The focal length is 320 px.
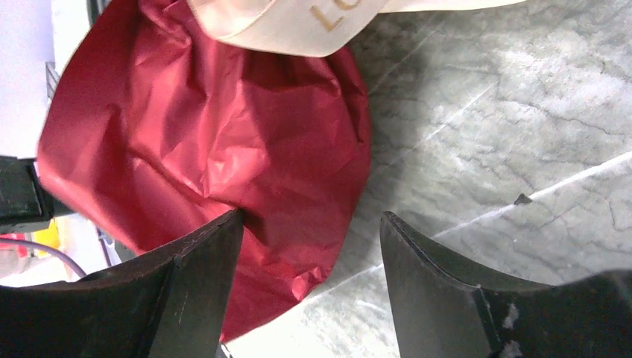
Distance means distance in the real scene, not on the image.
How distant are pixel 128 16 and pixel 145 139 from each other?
2.23 inches

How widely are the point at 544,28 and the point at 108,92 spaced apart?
0.188m

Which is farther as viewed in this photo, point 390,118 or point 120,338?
point 390,118

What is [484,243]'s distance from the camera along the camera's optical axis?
0.132 metres

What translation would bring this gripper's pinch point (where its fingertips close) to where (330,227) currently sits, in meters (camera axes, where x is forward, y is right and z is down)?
(0.003, 0.010, 0.005)

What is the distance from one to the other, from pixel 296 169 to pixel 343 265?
80 millimetres

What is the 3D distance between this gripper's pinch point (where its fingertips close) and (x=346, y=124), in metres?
0.046

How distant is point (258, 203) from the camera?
13.3 cm

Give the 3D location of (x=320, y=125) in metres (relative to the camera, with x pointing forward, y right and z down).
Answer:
(0.130, -0.001, -0.021)

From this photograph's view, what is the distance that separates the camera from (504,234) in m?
0.126

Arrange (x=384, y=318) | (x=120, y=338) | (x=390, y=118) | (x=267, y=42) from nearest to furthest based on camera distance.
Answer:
(x=120, y=338), (x=267, y=42), (x=390, y=118), (x=384, y=318)

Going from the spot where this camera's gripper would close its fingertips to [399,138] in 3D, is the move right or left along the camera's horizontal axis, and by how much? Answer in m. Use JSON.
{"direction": "right", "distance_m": 0.042}

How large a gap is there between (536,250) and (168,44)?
179 mm

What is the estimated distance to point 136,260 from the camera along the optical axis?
0.290ft

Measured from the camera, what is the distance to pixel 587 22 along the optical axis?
0.100 metres

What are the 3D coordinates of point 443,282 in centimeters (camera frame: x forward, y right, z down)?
(7.1, 2.7, 2.3)

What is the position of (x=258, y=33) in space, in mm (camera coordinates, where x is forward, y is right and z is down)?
(104, -21, -47)

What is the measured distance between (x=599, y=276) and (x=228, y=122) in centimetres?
11.4

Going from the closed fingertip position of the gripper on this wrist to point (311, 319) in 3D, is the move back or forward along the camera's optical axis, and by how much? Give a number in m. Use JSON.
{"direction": "forward", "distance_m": 0.064}

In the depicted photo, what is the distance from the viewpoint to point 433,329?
7.7 cm

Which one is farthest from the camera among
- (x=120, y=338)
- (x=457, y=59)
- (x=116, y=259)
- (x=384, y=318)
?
(x=116, y=259)

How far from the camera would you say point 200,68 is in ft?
0.476

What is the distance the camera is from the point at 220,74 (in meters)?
0.130

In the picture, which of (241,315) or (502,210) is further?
(241,315)

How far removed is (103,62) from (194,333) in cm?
13.5

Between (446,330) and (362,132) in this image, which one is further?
(362,132)

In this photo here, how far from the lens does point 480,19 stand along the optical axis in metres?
0.119
